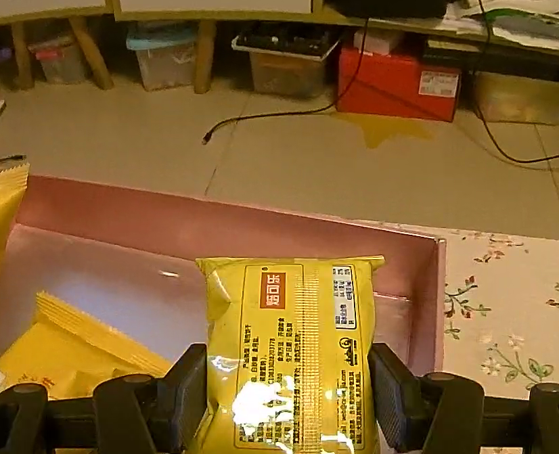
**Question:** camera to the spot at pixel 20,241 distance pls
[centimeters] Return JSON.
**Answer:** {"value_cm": 27.6}

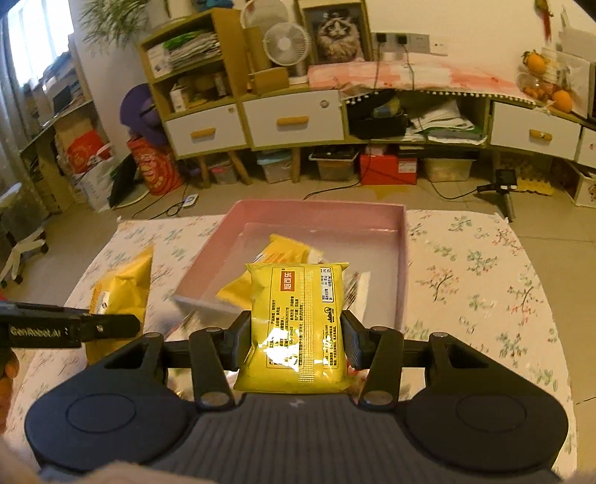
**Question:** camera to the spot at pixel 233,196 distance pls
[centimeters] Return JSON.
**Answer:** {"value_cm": 118.3}

